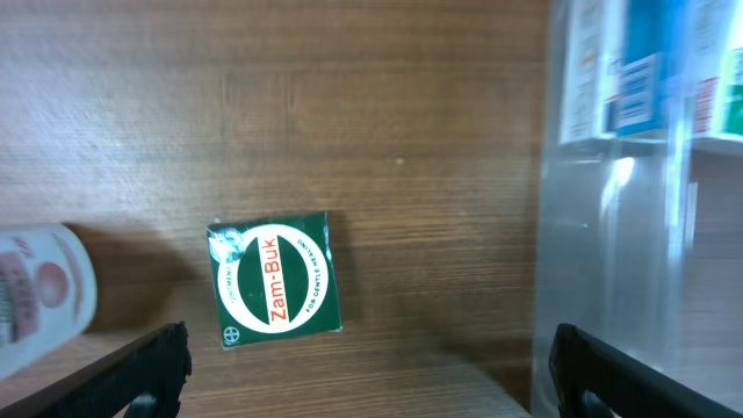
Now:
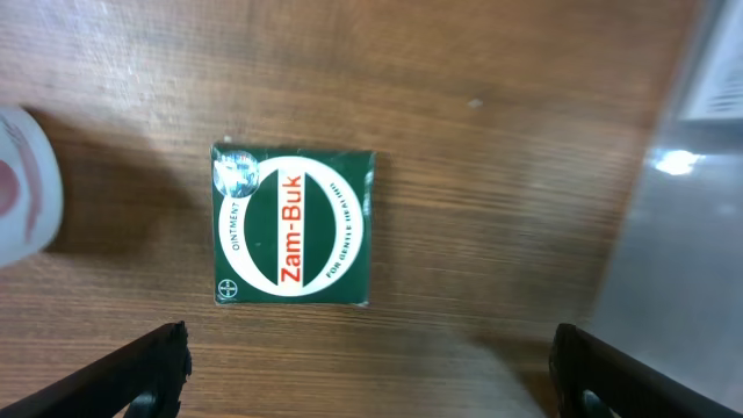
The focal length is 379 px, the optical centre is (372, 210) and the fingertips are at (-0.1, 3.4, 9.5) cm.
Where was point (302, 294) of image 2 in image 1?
[289, 329]
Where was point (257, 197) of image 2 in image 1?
[244, 260]
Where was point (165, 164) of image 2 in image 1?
[171, 248]
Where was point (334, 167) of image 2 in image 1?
[298, 227]
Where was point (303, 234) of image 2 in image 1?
[283, 281]
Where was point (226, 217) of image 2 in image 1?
[223, 279]
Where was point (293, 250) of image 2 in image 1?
[277, 295]
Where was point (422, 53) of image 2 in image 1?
[352, 133]
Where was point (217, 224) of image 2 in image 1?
[217, 285]
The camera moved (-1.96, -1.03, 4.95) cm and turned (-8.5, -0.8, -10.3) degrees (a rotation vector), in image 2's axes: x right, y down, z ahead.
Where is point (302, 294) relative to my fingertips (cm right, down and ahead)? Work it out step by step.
In image 1: (289, 329)
Lens distortion: small
Without the rotation = (289, 329) rotated by (8.5, 0.8, 10.3) degrees = (283, 254)
Parallax in y = 254 - 294 = -40 px
Pixels from centre = 254 - 210 = 44 px
Depth = (focal length * move down - pixels from centre * move ahead) / parallax = (379 * (-1.03) - 44 * 4.95) / (-40) = (-390.37 - 217.8) / (-40) = -608.17 / (-40) = 15.2 cm
Right of the camera = (x - centre x) * depth / focal length = (302 - 372) * 15.2 / 379 = -2.8 cm
Down from the camera = (y - centre y) * depth / focal length = (294 - 210) * 15.2 / 379 = 3.4 cm
From the fingertips = (right, down, depth) - fingertips = (-2.8, 3.4, 15.2) - (-0.1, 3.4, 9.5) = (-2.7, 0.0, 5.7) cm
Between the fingers? no
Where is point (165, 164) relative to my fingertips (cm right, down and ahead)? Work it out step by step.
In image 1: (171, 248)
Lens distortion: small, but the point shifts too little to triangulate reliably
Estimated depth: about 16.2 cm
Right of the camera: about -9.0 cm
Down from the camera: about -2.0 cm
From the fingertips = (right, down, depth) - fingertips = (-9.0, -2.0, 16.2) - (-0.1, 3.4, 9.5) = (-8.9, -5.4, 6.7) cm
Between the fingers? no
